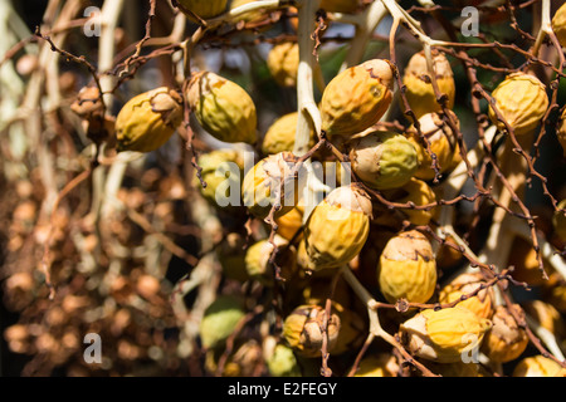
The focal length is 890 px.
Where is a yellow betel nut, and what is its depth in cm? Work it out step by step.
Position in the image: (443, 333)
Endpoints: (401, 338), (488, 328)
Span in the image = √((488 - 401)² + (338 - 328)²) = 88 px
True span ≈ 4.9 cm
Distance from the camera = focal length · true span / span in the image = 890 · 4.9 / 88 = 49.6 cm
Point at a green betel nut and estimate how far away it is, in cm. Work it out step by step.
Position in the image: (384, 160)
Endpoints: (350, 152), (418, 166)
Span in the image = √((418 - 350)² + (166 - 152)²) = 69 px
True span ≈ 3.8 cm
Distance from the camera = focal length · true span / span in the image = 890 · 3.8 / 69 = 49.0 cm
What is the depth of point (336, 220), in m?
0.481
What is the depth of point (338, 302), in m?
0.536
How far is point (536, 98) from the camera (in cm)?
50.1
